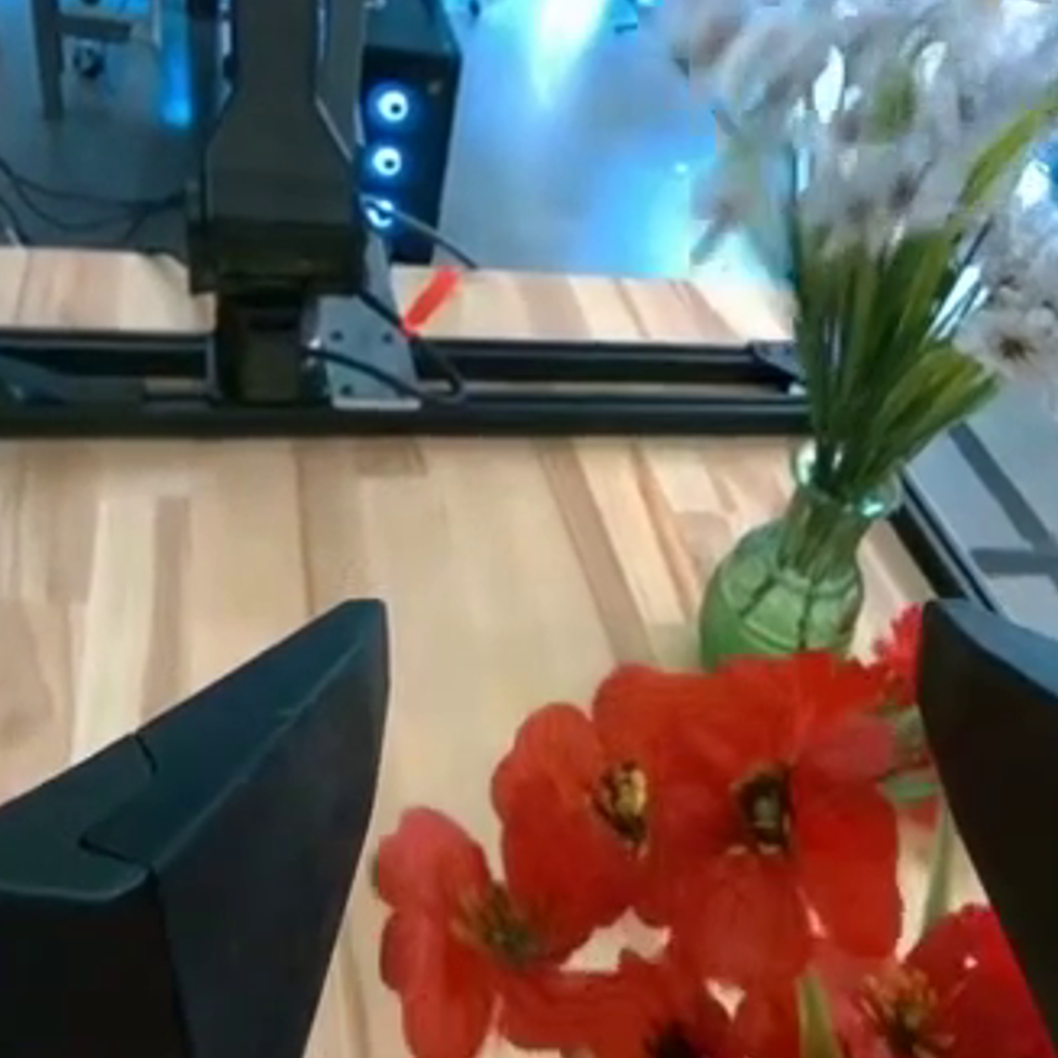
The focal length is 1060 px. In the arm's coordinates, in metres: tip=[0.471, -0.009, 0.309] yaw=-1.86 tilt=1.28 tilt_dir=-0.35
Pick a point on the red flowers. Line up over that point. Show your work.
Red flowers: pixel (723, 852)
Going straight down, the gripper lands at: (645, 758)
Error right in the picture ~ 0.008 m
Error up in the picture ~ -0.011 m
Picture right, in the arm's axes = (cos(yaw), sin(yaw)) = (cos(-1.86), sin(-1.86)) = (-0.285, -0.958)
Picture up, in the arm's axes = (-sin(yaw), cos(yaw)) = (0.958, -0.285)
Move = error right * picture right + error up * picture up = 0.008 * (-0.285, -0.958) + (-0.011) * (0.958, -0.285) = (-0.013, -0.005) m
Goal = tip + move = (0.471, -0.009) + (-0.013, -0.005) = (0.458, -0.014) m
Distance to move = sqrt((-0.013)**2 + (-0.005)**2) = 0.014 m
Lined up already (within 0.02 m)? 0.014 < 0.02, so yes
